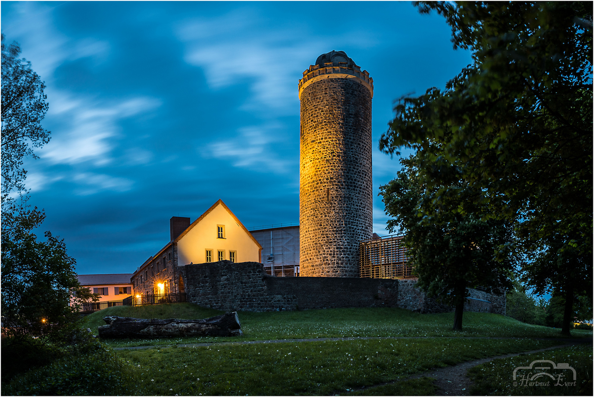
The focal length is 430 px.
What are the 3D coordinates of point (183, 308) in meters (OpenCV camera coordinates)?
(-7.05, 6.85, 26.47)

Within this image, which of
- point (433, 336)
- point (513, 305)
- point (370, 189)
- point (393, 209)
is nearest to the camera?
point (433, 336)

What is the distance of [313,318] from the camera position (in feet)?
78.4

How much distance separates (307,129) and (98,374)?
28.8m

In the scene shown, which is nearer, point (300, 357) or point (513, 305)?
point (300, 357)

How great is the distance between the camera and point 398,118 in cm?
673

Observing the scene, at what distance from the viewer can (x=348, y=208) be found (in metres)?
34.1

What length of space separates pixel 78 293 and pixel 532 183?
35.1 ft

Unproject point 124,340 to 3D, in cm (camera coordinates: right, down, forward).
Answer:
(-632, 518, 1559)

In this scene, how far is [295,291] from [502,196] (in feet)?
64.4

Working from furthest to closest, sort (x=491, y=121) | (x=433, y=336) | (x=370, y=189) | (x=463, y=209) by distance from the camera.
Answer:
(x=370, y=189) → (x=433, y=336) → (x=463, y=209) → (x=491, y=121)

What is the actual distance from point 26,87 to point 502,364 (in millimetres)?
13214

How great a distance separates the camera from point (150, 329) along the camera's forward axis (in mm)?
15883

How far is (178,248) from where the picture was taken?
3325cm

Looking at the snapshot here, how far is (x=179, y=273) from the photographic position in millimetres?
30766

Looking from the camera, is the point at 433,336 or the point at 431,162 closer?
the point at 431,162

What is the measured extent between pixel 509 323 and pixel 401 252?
27.6ft

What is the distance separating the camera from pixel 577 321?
2922cm

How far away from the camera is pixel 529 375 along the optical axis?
810 centimetres

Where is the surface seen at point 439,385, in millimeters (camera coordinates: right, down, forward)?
(2922, 3816, 8734)

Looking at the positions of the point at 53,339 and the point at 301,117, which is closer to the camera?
the point at 53,339

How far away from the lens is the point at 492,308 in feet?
118

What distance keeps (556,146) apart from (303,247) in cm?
2770
